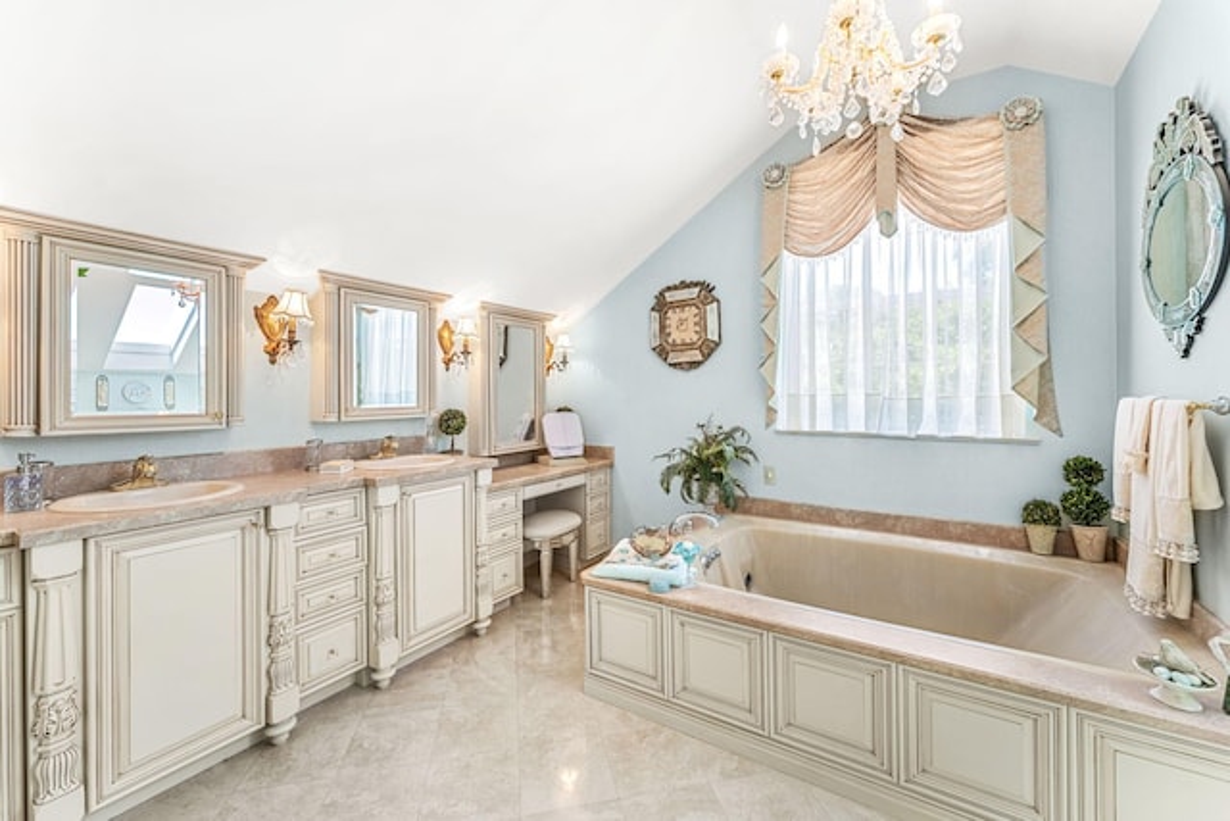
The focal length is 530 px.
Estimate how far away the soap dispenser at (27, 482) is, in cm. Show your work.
Edge pixels: (27, 452), (27, 512)
Actual span ≈ 19.0 cm
Span in pixels = 512 - 452 = 60 px
Depth = focal length × actual span / span in pixels = 530 × 19.0 / 60 = 167.8 cm
